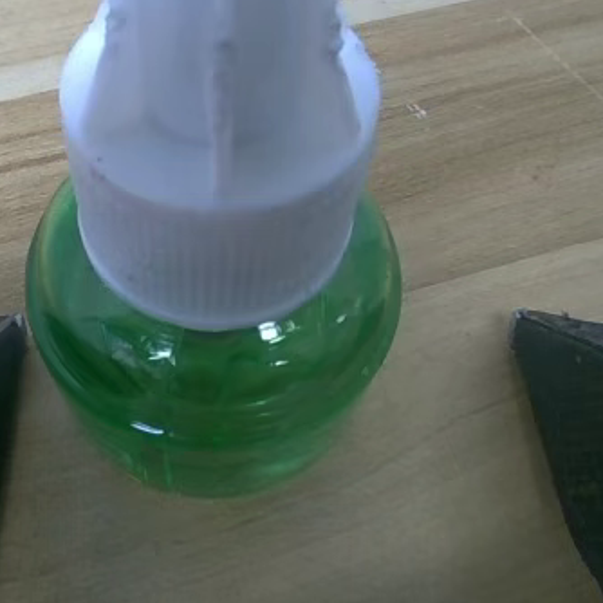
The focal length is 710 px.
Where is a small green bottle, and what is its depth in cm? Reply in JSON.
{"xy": [215, 277], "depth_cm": 6.2}
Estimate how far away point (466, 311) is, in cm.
11.1
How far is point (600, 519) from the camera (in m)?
0.078
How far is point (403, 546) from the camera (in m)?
0.092
